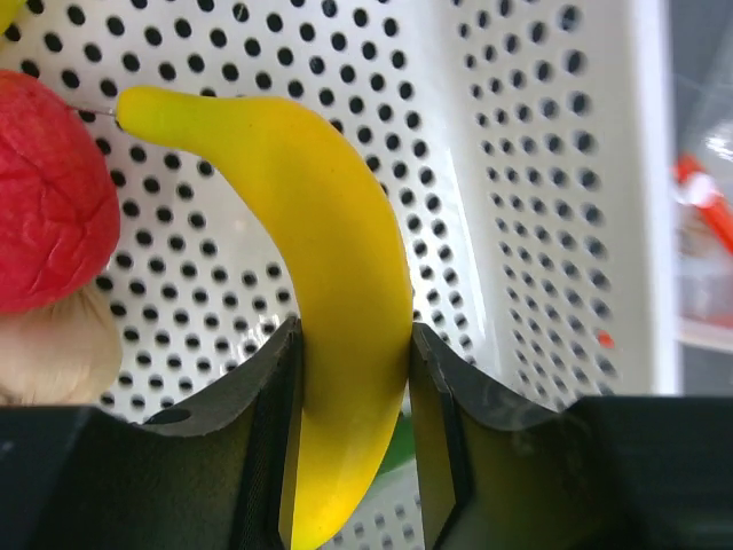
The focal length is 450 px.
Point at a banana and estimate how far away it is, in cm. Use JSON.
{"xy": [322, 219], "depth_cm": 11.4}
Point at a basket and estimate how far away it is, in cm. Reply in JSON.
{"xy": [550, 172], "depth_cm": 15.2}
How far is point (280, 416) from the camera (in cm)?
9.7
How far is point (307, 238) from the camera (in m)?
0.116
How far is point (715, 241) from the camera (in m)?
0.235
